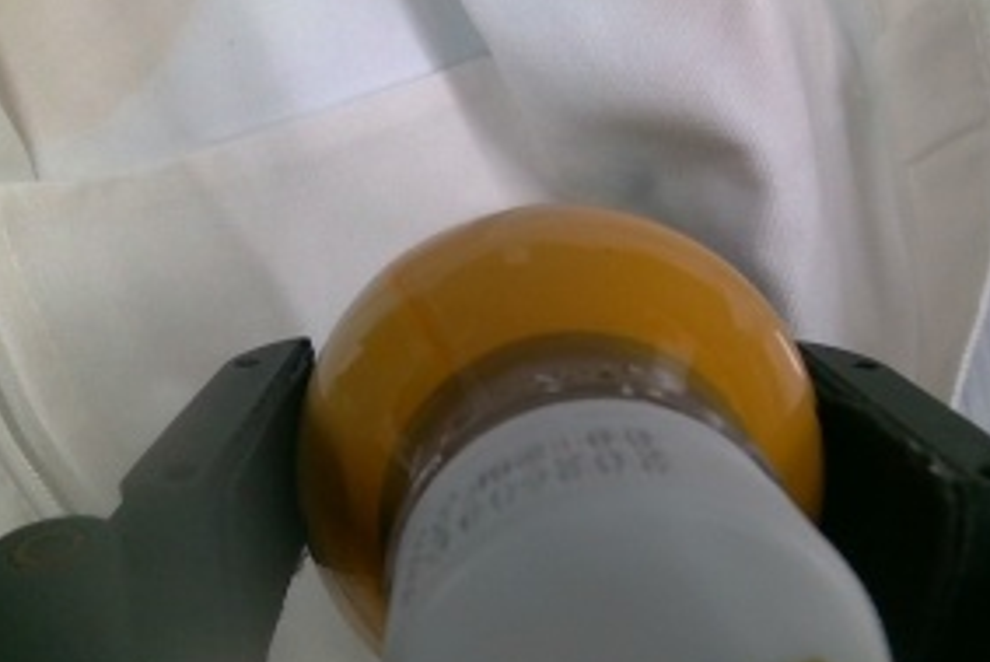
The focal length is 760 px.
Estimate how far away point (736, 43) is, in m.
0.127
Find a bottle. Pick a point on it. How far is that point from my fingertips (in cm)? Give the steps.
Where the fingertips would meet: pixel (538, 390), depth ≈ 11.2 cm
Bottle: pixel (599, 590), depth ≈ 5.2 cm
Forward = object depth - fingertip depth = 5.2 - 11.2 = -6.0 cm
Right of the fingertips ≈ -0.1 cm
Down from the fingertips ≈ 1.0 cm
Distance = √(forward² + right² + down²) = √((-6.0)² + (-0.1)² + 1.0²) = 6.1 cm
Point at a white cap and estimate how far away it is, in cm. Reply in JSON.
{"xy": [634, 625], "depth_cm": 5.1}
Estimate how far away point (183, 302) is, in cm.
19.9
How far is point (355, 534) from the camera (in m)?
0.083
